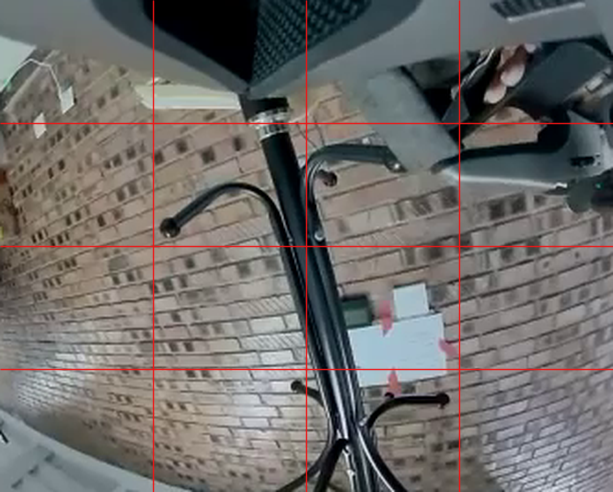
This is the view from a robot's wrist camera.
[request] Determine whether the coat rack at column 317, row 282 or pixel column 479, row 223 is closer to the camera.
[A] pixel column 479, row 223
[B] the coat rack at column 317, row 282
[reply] B
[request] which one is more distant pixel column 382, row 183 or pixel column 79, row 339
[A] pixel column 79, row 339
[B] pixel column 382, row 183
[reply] A
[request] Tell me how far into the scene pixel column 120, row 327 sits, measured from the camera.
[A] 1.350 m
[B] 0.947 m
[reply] B
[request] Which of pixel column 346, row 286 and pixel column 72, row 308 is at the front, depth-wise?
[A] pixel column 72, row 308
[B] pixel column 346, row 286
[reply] B
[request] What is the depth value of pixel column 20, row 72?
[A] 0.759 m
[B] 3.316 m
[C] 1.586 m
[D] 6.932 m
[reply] A
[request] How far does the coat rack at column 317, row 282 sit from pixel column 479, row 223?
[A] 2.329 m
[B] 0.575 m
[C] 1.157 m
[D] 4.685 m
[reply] B
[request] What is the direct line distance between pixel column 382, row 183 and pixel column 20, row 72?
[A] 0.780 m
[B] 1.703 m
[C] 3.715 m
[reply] B
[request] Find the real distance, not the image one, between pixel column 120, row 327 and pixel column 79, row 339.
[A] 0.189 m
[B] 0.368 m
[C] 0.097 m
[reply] B
